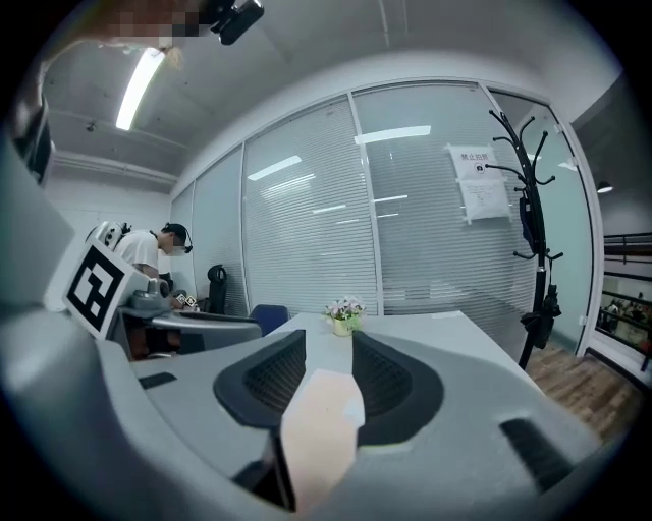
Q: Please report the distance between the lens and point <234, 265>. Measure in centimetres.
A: about 126.8 cm
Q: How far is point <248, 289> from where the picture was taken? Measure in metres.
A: about 1.219 m
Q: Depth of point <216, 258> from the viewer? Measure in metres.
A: about 1.388 m
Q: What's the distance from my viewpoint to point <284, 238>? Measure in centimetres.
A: about 106.7 cm
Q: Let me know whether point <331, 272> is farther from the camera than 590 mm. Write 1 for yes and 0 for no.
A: 1
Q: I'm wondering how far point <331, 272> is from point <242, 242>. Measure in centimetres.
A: about 82.5 cm
